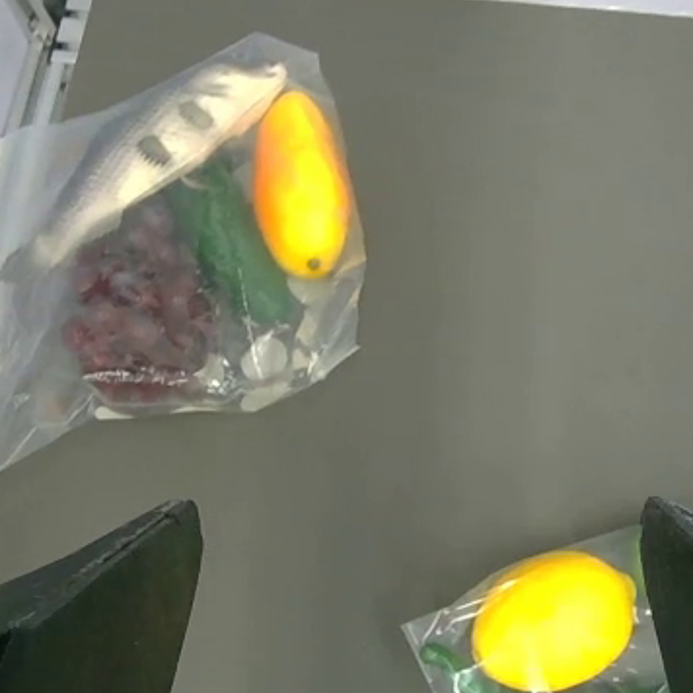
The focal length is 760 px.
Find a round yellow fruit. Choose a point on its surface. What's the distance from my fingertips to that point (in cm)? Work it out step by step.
Where the fingertips would meet: at (417, 517), depth: about 14.9 cm
Round yellow fruit: at (551, 623), depth: about 37.2 cm
Forward = object depth - fingertip depth = 37.2 - 14.9 = 22.3 cm
Right of the fingertips: about 6.7 cm
Down from the fingertips: about 8.1 cm
Total distance = sqrt(forward^2 + right^2 + down^2) = sqrt(22.3^2 + 6.7^2 + 8.1^2) = 24.7 cm
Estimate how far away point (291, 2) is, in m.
0.56
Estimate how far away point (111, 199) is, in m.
0.43
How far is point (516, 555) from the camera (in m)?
0.44
